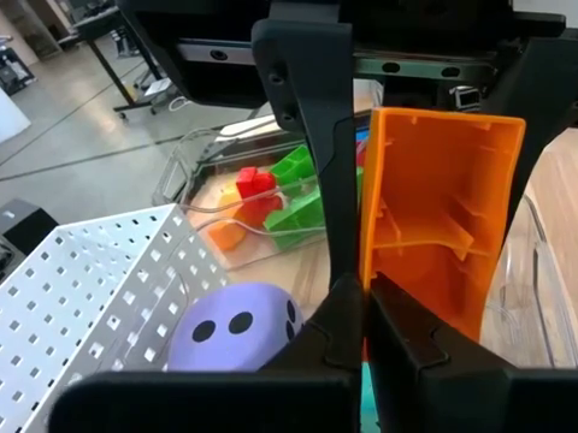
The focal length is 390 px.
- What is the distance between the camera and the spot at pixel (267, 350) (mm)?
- Estimated at 238 mm.
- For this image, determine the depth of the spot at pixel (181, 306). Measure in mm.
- 321 mm.
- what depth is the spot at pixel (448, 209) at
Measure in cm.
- Roughly 11.2 cm.
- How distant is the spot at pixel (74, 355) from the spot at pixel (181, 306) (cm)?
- About 9.5 cm apart.
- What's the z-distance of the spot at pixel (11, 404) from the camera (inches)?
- About 13.0 in from the camera.
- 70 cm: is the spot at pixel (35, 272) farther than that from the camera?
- no
